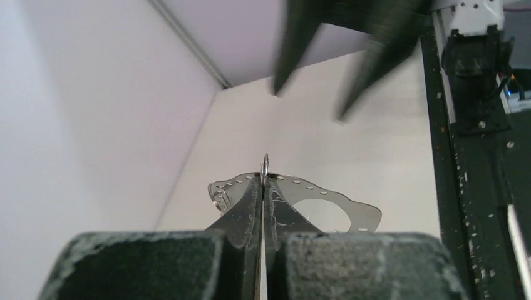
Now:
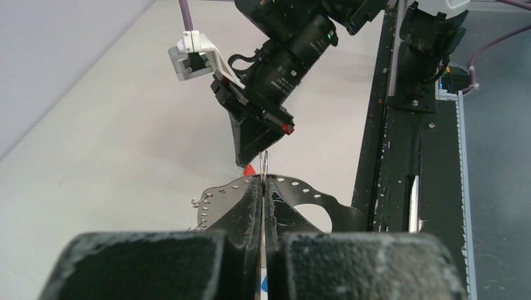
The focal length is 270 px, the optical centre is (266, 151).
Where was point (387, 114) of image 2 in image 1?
[454, 143]
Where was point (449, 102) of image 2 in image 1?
[525, 112]
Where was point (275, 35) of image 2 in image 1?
moved
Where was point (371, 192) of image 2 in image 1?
[461, 232]
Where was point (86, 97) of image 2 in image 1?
[186, 192]
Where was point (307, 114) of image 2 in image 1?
[371, 163]
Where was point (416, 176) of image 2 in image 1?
[509, 205]
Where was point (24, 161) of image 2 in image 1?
hidden
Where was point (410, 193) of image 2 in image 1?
[507, 227]
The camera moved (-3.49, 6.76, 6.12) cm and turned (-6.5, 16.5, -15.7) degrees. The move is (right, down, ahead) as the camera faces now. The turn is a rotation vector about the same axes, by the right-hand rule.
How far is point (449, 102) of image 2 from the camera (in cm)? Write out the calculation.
Match in image 1: (525, 112)
Lens distortion: small
Corrected for the turn = (525, 112) rotated by (6.5, -16.5, 15.7) degrees = (412, 141)
Parallax in y = 141 - 102 = 39 px
Pixels from centre = 141 - 151 = -10 px
Depth = (focal length * move down - pixels from centre * move ahead) / parallax = (270 * 6.76 - (-10) * 6.12) / 39 = (1825.2 - (-61.2)) / 39 = 1886.4 / 39 = 48.4 cm
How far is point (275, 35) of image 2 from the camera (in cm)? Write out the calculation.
Match in image 1: it moved, so can't triangulate
Depth: about 26.5 cm
